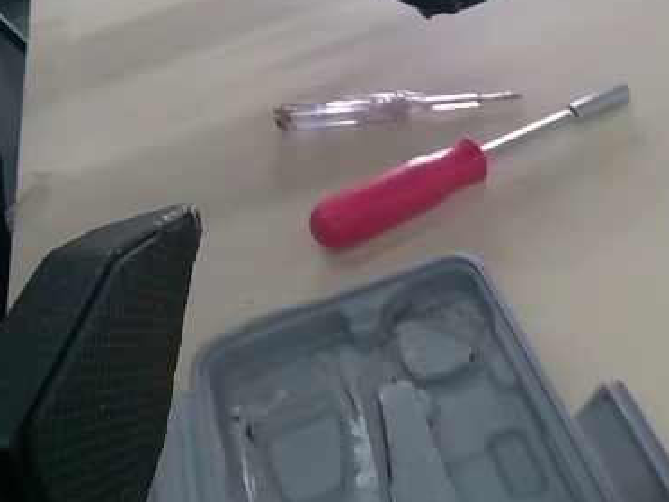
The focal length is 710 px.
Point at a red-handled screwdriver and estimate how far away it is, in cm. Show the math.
Pixel: (346, 218)
Edges: (461, 139), (479, 180)
Size in the image = sqrt((479 - 461)^2 + (180 - 139)^2) = 45 px
Real size ≈ 2.2 cm
Depth = focal length * real size / size in the image = 710 * 2.2 / 45 = 34.7 cm
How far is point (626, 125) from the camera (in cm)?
37.6
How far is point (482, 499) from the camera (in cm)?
23.5
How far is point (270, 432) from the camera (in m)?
0.269
